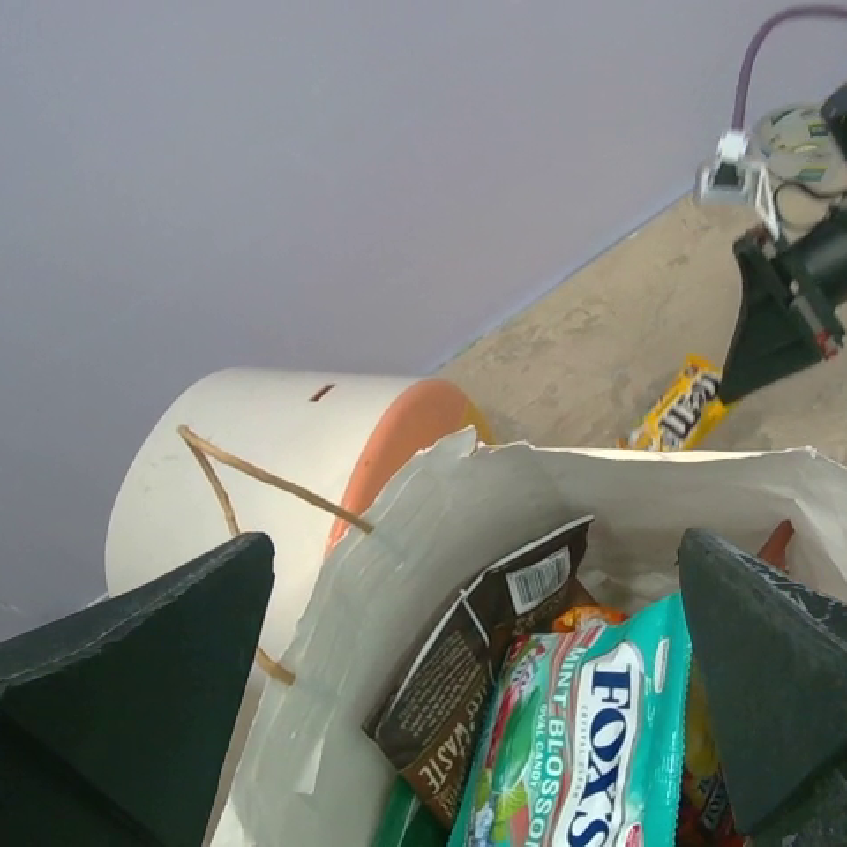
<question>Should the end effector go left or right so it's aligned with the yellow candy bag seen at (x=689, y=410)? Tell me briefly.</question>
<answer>From what I can see, right.</answer>
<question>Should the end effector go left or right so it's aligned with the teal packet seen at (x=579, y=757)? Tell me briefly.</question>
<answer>From what I can see, right.</answer>
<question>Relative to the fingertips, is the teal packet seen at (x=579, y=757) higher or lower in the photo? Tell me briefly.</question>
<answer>In the photo, the teal packet seen at (x=579, y=757) appears lower than the fingertips.</answer>
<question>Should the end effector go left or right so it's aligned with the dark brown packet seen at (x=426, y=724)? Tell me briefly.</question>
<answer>From what I can see, left.</answer>
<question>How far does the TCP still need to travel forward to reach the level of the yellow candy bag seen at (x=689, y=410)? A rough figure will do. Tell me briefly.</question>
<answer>11 in along the approach axis.</answer>
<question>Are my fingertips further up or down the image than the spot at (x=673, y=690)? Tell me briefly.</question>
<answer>In the image, the fingertips appear further up.</answer>
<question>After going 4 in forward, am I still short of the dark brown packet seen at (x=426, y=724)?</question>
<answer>No.</answer>
